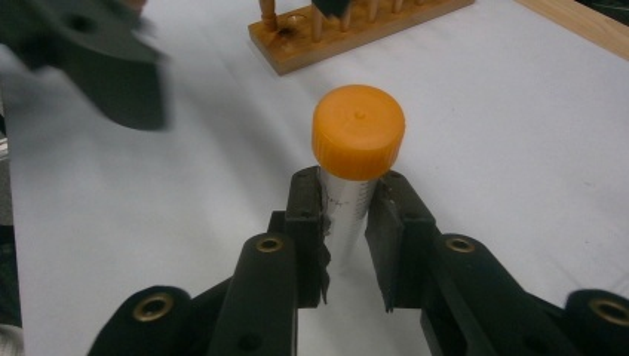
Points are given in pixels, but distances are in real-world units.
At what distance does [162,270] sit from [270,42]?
0.698ft

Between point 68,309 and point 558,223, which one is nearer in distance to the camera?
point 68,309

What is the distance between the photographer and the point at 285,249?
0.228 feet

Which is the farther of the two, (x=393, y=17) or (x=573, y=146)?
(x=393, y=17)

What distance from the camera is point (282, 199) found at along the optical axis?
0.730 feet

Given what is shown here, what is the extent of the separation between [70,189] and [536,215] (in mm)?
324

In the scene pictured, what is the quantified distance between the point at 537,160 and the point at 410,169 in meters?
0.10

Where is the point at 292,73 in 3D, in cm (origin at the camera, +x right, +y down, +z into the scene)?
(-1.9, -9.6, 29.3)

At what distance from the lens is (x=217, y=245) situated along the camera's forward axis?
0.673 feet

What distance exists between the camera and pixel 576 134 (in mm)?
248

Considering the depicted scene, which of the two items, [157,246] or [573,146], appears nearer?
[157,246]

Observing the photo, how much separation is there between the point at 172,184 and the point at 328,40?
18.6cm

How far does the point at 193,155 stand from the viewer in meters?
0.24

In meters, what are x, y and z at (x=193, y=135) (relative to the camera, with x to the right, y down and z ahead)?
(-0.095, -0.034, 0.255)

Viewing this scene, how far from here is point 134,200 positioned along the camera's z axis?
0.22 m

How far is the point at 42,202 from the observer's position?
22.4cm

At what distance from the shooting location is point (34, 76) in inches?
11.73

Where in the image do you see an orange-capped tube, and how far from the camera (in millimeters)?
(353, 169), 72 millimeters
